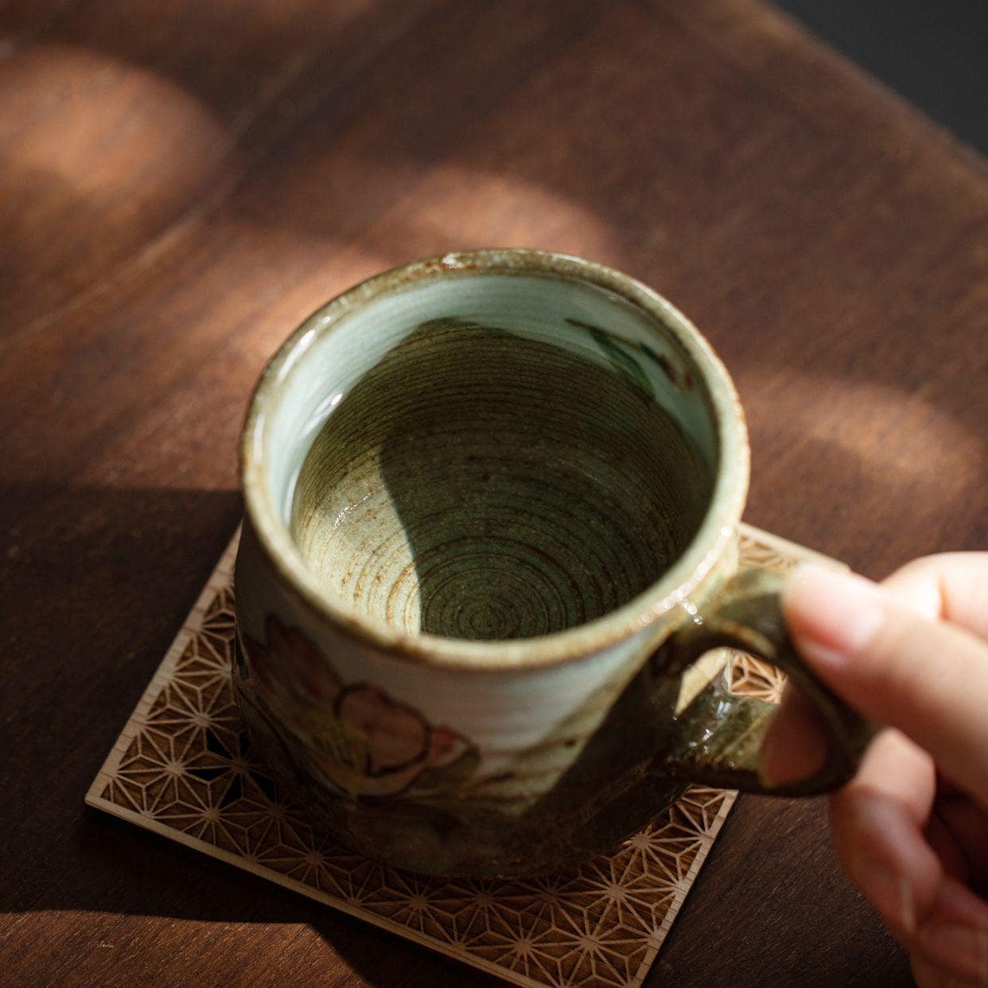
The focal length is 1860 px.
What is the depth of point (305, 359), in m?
0.33
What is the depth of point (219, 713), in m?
0.38
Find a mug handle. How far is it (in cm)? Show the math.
Pixel: (752, 715)
Edges: (718, 593), (786, 795)
Span in pixels = √((786 - 718)² + (795 - 593)²) = 213 px
Actual span ≈ 3.5 cm
Depth = focal length · actual span / span in pixels = 1860 · 3.5 / 213 = 30.6 cm
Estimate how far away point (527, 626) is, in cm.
37.1
